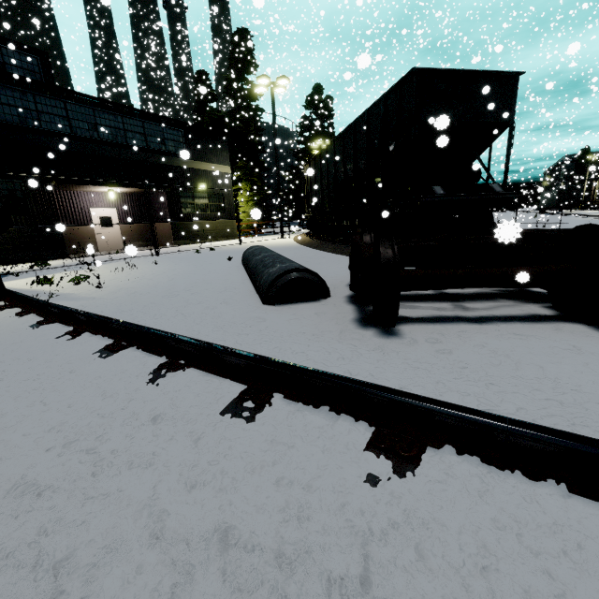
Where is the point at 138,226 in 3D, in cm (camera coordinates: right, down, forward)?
(-1055, -480, 1958)

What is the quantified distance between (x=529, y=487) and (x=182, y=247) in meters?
19.2

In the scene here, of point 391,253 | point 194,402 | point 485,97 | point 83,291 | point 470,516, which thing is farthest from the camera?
point 485,97

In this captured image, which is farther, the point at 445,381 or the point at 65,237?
the point at 65,237

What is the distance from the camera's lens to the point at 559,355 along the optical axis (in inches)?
95.9

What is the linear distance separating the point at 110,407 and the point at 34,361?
138 cm

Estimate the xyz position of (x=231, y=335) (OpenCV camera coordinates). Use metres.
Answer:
(-0.68, 0.36, 3.01)

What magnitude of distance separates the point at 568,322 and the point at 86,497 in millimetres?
4174

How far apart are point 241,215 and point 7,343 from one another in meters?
25.7

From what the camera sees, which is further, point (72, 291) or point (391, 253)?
point (72, 291)

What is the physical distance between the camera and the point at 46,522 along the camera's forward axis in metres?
1.15

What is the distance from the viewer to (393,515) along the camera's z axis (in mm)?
1097

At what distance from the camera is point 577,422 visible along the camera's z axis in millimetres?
1511

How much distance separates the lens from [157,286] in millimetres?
6332

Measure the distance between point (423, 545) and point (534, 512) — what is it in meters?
0.44

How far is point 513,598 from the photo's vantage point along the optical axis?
0.85 metres

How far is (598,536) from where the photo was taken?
986mm

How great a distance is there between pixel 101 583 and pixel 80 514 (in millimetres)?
345

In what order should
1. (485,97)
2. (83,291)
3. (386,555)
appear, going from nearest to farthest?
(386,555) → (83,291) → (485,97)

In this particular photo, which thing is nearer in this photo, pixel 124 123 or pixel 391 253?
pixel 391 253

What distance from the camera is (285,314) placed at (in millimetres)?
3906

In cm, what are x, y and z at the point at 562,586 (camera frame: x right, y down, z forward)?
(75, 82, 86)

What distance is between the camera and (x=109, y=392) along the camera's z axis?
81.2 inches
